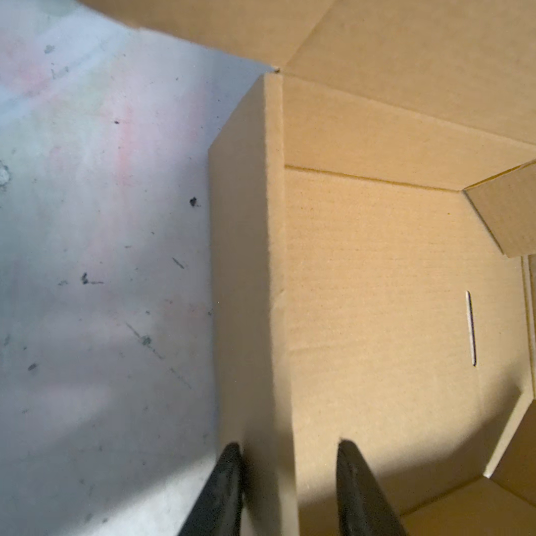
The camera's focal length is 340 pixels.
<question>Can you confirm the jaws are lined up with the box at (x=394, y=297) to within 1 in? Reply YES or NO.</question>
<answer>NO</answer>
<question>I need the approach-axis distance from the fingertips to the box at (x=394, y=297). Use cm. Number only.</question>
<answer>7.7</answer>
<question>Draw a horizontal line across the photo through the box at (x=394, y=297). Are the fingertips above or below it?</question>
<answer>below</answer>
